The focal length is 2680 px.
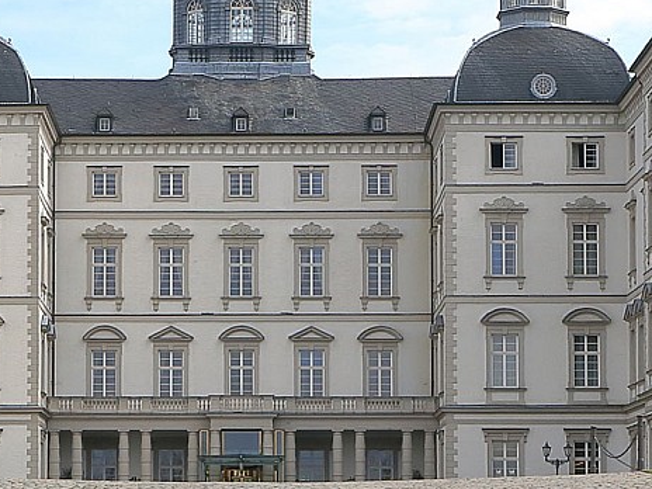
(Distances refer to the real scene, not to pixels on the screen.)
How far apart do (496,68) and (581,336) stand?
273 inches

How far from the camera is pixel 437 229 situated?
224 ft

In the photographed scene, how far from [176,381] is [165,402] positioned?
701 mm

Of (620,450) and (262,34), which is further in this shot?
(262,34)

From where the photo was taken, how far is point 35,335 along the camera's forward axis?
65.3 meters

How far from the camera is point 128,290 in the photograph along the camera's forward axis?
226 feet

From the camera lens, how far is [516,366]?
66.1 metres

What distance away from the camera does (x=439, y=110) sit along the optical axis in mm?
66582

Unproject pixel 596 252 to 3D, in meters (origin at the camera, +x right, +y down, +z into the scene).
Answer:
(6.59, 0.19, 65.77)

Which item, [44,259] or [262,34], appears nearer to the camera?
[44,259]

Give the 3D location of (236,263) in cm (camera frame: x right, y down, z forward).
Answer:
(-231, 49, 6924)

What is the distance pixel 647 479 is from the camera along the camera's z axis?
100ft

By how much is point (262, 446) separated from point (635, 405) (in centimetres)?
1013

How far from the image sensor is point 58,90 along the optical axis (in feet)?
244

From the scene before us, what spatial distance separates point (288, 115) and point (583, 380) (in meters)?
12.4

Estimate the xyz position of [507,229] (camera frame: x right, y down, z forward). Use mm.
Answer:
(4433, -363, 65713)

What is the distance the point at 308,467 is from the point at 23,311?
9484 millimetres

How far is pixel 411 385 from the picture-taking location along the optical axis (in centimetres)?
6959

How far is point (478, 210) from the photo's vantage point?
65918 mm

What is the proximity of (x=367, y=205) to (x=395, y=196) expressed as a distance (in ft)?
2.56
